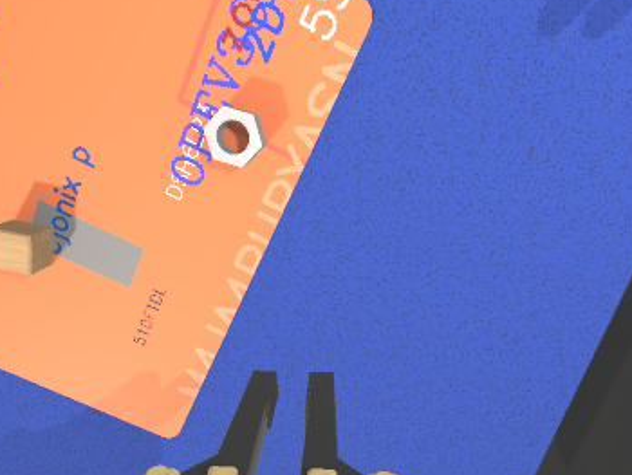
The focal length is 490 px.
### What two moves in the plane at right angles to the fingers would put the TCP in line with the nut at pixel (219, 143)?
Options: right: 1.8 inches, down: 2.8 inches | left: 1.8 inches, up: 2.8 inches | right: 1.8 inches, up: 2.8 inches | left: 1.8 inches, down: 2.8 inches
left: 1.8 inches, up: 2.8 inches

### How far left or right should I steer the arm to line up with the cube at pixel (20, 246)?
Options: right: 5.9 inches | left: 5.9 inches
left: 5.9 inches

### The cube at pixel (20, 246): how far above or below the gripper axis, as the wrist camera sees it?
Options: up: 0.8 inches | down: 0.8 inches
up: 0.8 inches

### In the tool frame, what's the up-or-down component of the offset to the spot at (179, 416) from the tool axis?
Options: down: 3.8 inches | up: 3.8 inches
down: 3.8 inches

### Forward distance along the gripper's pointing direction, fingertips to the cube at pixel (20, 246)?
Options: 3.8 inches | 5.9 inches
3.8 inches

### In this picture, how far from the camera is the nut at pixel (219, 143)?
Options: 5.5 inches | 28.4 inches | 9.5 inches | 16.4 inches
9.5 inches

